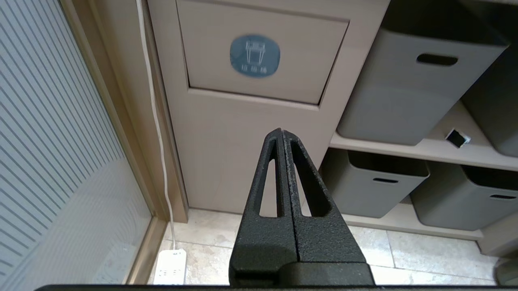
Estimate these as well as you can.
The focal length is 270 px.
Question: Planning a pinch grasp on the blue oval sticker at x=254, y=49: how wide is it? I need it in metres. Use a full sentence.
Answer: From the image, the width of the blue oval sticker at x=254, y=49 is estimated at 0.100 metres.

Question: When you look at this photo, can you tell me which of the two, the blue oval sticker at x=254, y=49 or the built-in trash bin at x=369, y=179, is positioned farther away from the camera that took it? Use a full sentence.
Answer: Ranking the blue oval sticker at x=254, y=49 and the built-in trash bin at x=369, y=179 by depth, the farther comes out as the built-in trash bin.

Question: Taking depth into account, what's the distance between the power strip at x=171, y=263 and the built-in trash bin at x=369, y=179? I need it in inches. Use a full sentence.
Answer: The distance of the power strip at x=171, y=263 from the built-in trash bin at x=369, y=179 is about 27.3 inches.

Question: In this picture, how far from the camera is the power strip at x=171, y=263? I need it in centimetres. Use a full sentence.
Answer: From the lens, the power strip at x=171, y=263 is about 86.4 centimetres away.

